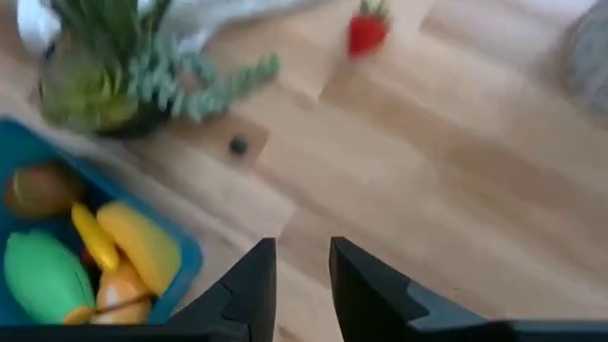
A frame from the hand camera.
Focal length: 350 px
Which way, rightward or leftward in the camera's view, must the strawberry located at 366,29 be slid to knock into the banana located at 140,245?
Leftward
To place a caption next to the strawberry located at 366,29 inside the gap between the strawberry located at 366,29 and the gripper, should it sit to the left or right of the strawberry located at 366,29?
Left
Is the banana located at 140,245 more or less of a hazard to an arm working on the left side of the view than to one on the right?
More
